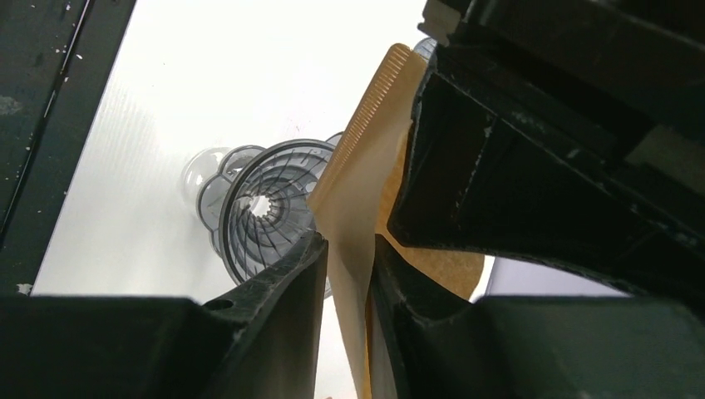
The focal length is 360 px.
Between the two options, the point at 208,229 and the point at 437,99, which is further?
the point at 208,229

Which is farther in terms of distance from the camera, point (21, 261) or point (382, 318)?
point (21, 261)

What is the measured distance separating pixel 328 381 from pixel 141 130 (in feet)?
1.364

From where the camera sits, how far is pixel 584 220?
0.086 m

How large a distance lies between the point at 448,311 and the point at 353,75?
0.443 meters

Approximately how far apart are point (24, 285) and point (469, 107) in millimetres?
394

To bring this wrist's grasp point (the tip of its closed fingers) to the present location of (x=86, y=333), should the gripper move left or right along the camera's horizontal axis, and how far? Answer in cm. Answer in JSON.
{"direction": "left", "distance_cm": 2.1}

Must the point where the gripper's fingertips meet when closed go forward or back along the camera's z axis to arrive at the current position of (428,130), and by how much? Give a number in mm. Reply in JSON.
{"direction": "back", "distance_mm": 40}

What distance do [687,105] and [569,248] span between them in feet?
0.145

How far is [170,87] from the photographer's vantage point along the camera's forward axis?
352 mm

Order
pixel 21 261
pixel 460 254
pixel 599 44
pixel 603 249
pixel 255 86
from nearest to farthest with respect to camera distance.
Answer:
pixel 599 44 < pixel 603 249 < pixel 460 254 < pixel 21 261 < pixel 255 86

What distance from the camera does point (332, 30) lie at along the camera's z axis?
0.447 meters

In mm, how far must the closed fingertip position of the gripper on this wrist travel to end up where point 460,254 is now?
50

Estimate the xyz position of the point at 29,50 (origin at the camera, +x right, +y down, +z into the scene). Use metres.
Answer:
(-0.261, -0.120, 0.290)

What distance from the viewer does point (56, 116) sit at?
0.306 m

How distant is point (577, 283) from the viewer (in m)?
0.623

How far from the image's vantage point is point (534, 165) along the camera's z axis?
90mm

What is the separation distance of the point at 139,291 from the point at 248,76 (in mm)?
253

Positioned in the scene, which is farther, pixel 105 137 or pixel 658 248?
pixel 105 137

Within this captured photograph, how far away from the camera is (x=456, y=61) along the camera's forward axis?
0.084 m

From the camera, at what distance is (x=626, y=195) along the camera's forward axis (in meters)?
0.067

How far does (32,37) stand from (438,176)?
1.173ft

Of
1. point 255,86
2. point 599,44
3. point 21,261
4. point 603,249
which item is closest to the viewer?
point 599,44

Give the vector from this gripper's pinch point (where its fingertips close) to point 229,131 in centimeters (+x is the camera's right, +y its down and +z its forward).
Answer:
(-12.9, -9.0, 24.2)

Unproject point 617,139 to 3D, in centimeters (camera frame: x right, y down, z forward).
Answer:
(4.9, -1.1, 6.5)

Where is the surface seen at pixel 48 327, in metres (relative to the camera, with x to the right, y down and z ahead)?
(-0.027, 0.012, 0.032)

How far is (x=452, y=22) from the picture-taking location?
6.8cm
